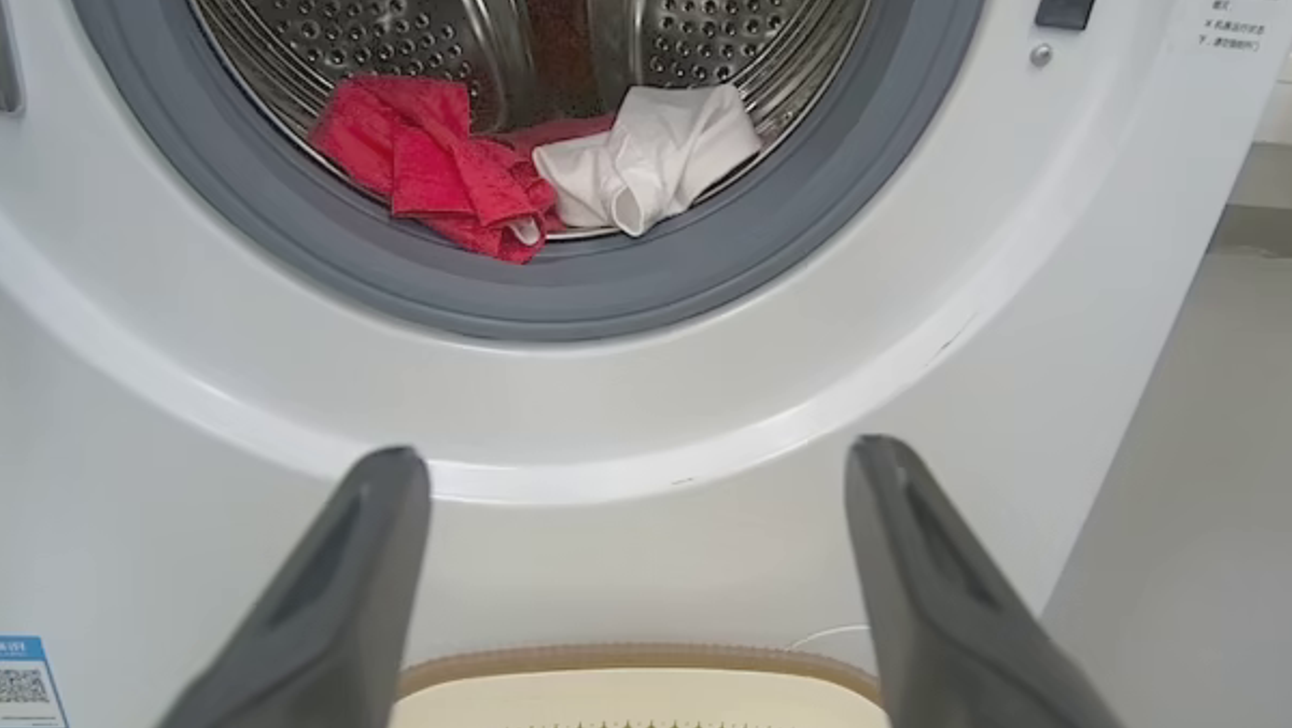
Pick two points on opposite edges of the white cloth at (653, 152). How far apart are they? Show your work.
True span ≈ 10.6 cm
Edges: (559, 210), (741, 99)
Span in pixels = √((741 − 559)² + (210 − 99)²) = 213 px
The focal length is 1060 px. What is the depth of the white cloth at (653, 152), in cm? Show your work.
Distance = focal length × true span ÷ span in pixels = 1060 × 10.6 ÷ 213 = 52.8 cm
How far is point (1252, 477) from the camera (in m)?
0.929
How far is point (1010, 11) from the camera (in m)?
0.409
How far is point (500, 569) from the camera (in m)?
0.517
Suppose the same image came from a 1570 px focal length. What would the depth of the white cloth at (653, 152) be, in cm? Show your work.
Distance = focal length × true span ÷ span in pixels = 1570 × 10.6 ÷ 213 = 78.1 cm
